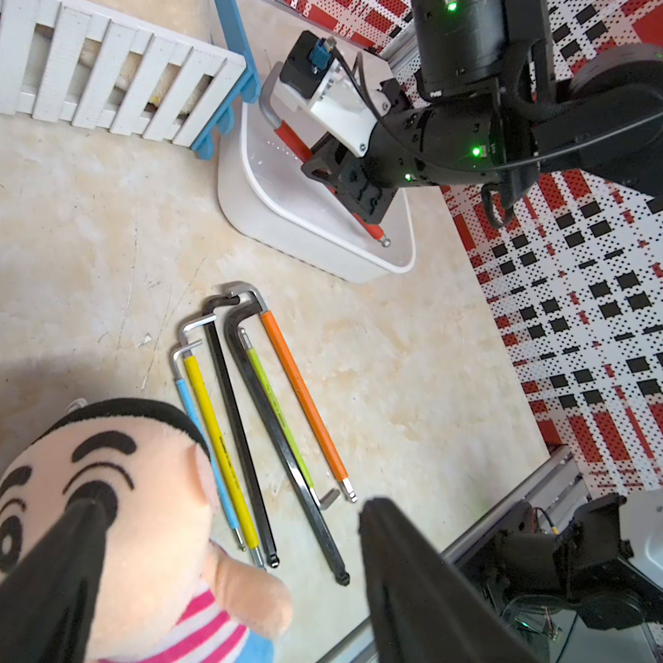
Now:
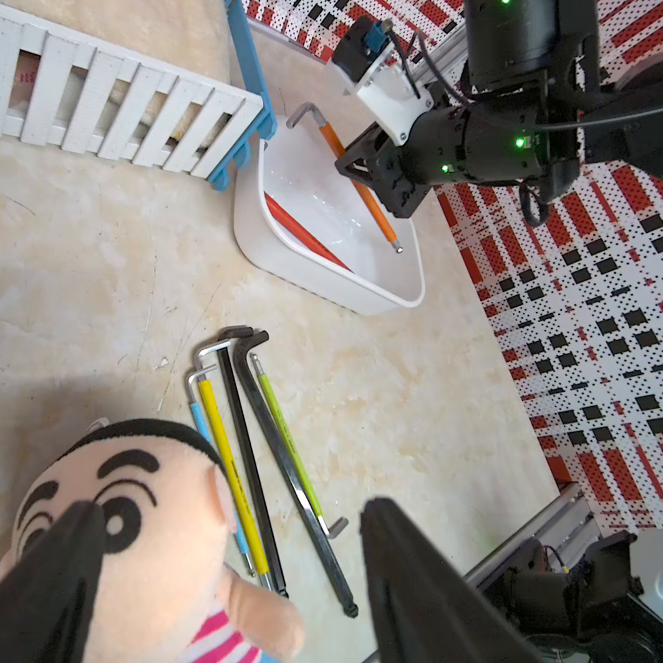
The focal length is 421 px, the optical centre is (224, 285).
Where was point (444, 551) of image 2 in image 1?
[436, 517]
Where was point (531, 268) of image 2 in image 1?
[524, 233]
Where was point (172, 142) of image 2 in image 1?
[151, 108]
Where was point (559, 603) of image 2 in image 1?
[549, 565]
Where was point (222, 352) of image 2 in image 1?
[209, 326]
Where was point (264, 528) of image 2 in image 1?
[254, 501]
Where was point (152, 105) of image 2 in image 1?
[127, 67]
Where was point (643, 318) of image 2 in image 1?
[636, 280]
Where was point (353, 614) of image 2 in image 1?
[345, 582]
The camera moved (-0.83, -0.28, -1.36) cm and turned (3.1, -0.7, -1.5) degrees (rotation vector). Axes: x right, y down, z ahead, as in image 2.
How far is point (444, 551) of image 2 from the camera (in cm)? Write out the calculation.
In image 1: (436, 517)
Lens distortion: small, but non-square pixels can throw off triangulation
Estimated depth ~ 44.0 cm
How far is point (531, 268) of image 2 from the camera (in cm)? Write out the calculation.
In image 1: (524, 233)
Lens distortion: small
With the camera's turn undone = (524, 233) rotated by (-3.1, 0.7, 1.5) degrees = (531, 264)
Shift in y = 264 - 268 = -4 px, too small to triangulate
Estimated depth ~ 73.5 cm
